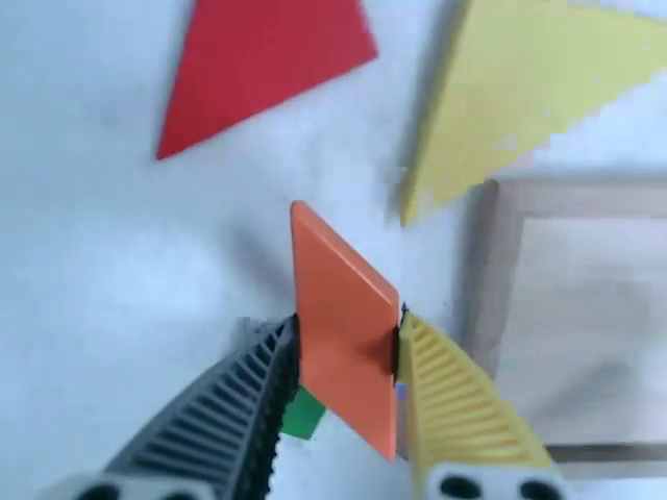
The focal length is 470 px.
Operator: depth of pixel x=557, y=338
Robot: 165 millimetres
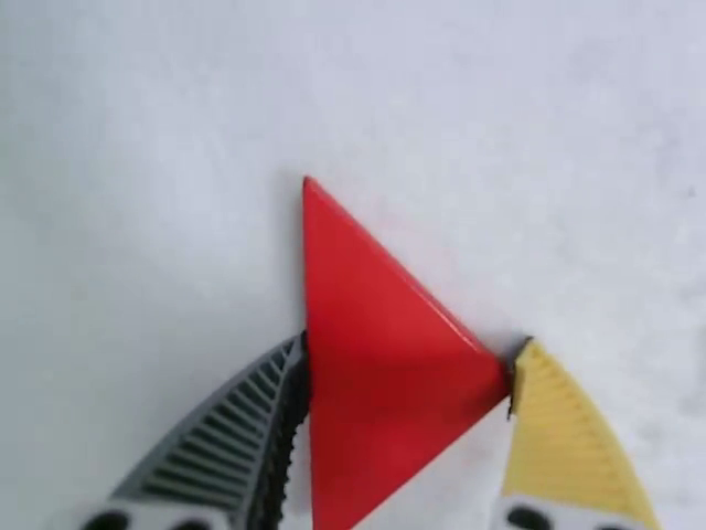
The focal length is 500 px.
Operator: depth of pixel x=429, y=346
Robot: 113 millimetres
